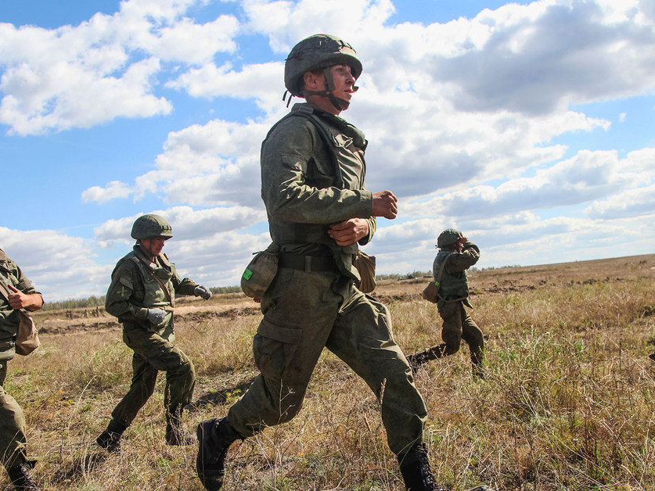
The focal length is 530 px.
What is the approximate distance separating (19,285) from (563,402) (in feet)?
13.7

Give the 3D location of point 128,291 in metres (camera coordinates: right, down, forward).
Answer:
(-1.88, 0.43, 4.97)

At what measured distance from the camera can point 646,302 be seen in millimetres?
10548

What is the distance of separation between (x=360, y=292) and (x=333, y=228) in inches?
21.2

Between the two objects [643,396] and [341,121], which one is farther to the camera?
[643,396]

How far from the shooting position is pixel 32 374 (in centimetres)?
840

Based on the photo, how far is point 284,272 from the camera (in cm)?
272

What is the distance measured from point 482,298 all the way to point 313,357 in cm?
1360

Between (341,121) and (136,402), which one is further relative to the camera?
(136,402)

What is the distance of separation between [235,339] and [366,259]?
6.10 metres

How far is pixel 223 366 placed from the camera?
7.86m

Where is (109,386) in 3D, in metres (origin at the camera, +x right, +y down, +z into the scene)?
(-3.08, 2.00, 7.43)

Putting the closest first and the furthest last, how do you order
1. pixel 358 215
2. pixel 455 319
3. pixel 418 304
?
1. pixel 358 215
2. pixel 455 319
3. pixel 418 304

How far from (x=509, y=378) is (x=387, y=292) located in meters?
18.5

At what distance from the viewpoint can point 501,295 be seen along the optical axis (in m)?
16.2

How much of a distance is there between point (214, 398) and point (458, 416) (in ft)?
11.3

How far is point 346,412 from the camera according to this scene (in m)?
3.91

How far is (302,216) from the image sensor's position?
8.22 feet

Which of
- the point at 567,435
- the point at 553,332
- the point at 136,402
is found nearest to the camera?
the point at 567,435

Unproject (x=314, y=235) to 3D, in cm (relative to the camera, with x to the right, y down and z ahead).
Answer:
(-7, -5, 271)

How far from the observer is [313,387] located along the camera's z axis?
606 cm

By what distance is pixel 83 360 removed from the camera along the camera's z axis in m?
8.37

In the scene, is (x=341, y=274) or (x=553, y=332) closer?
(x=341, y=274)
